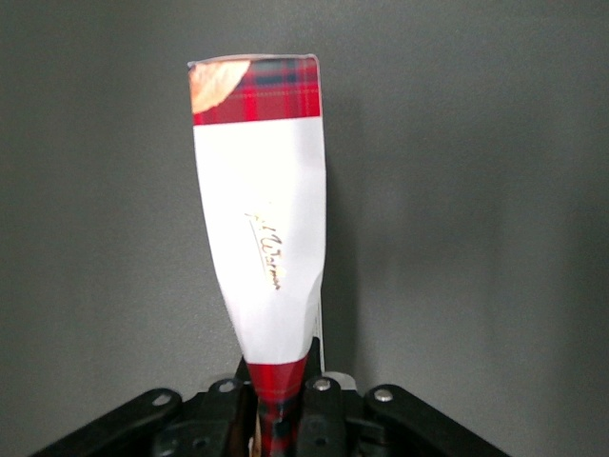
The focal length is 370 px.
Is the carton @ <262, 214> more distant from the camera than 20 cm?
no
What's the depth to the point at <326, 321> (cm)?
20.7 cm
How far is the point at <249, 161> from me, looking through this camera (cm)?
10.5 cm
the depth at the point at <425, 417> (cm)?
9.8 cm
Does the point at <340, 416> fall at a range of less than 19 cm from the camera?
yes
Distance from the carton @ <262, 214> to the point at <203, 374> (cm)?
14.9 cm
